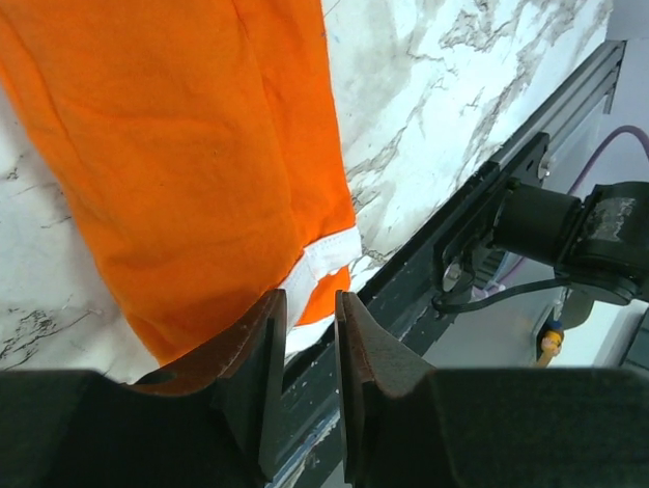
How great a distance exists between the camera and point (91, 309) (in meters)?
0.142

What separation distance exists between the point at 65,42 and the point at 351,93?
0.413 feet

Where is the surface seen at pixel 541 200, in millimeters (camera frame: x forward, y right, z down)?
(338, 183, -36)

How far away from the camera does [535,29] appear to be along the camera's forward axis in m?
0.320

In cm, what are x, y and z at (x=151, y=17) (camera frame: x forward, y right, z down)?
(10.6, -4.5, -5.9)

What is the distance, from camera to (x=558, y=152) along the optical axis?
460 mm

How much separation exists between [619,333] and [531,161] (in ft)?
7.442

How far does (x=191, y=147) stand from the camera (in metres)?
0.126

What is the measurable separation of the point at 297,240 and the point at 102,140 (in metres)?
0.077

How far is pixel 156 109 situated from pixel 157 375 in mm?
79

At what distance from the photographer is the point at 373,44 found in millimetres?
197

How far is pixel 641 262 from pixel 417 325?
0.164 meters

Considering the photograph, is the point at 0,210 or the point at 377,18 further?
the point at 377,18

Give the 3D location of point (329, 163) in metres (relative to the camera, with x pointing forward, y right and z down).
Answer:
(0.170, 0.002, -0.033)

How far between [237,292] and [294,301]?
0.107 feet

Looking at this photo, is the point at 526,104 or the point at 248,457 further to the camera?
the point at 526,104

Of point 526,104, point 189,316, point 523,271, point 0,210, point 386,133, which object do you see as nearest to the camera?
point 0,210

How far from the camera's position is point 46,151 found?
0.364 feet

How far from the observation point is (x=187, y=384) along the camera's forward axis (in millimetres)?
65

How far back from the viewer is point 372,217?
0.806 feet

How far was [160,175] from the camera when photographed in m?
0.124

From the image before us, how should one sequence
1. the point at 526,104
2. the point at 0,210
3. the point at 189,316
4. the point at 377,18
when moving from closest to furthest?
the point at 0,210 < the point at 189,316 < the point at 377,18 < the point at 526,104

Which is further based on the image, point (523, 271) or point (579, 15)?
point (523, 271)
